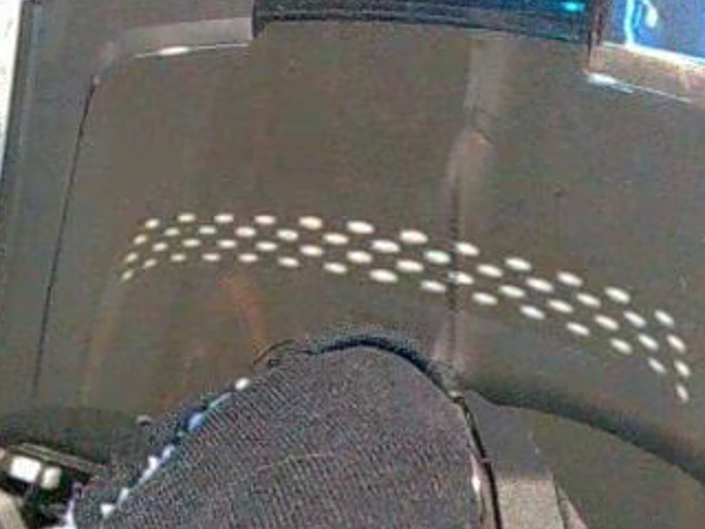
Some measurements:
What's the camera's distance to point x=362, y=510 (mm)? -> About 75 millimetres
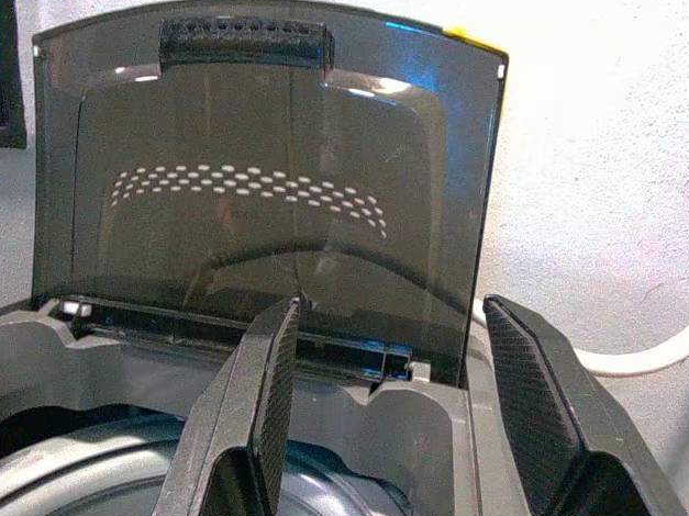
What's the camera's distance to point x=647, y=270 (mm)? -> About 492 millimetres
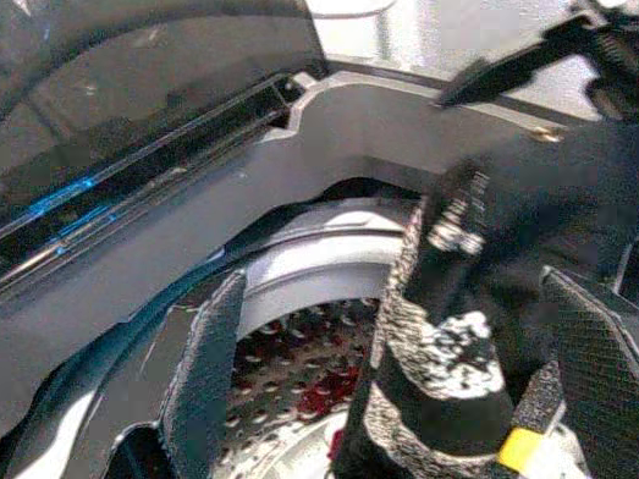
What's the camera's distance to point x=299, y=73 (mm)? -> About 423 millimetres
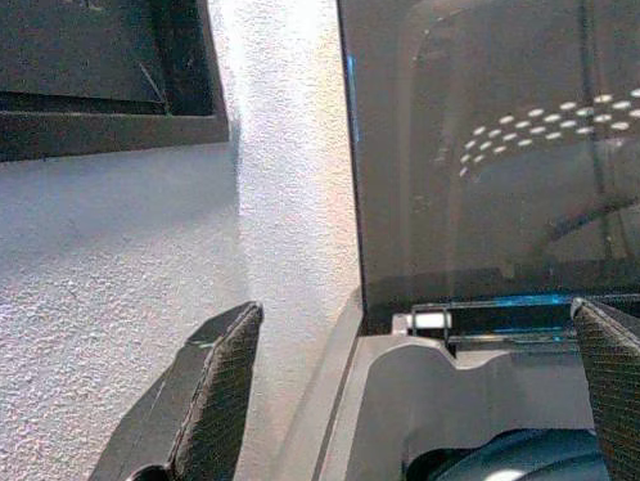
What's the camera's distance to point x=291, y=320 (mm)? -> About 624 millimetres
